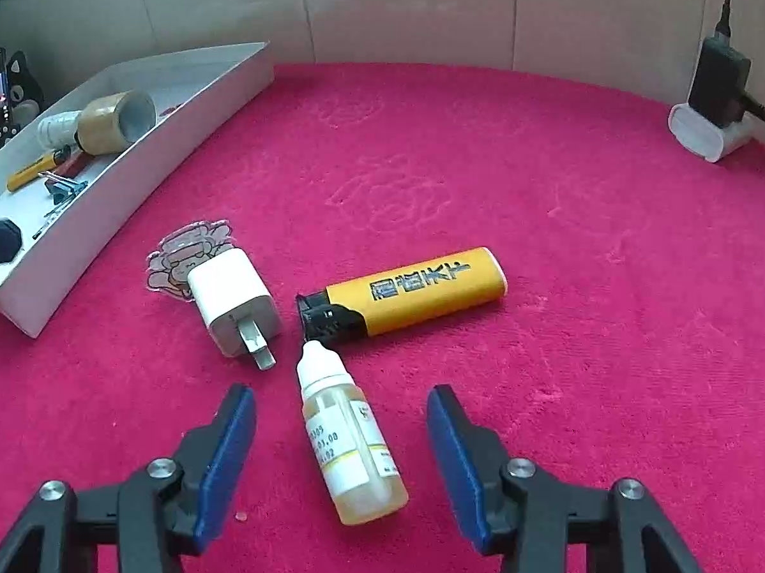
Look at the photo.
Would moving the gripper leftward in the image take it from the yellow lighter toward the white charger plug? Yes.
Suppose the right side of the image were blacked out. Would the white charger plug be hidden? No.
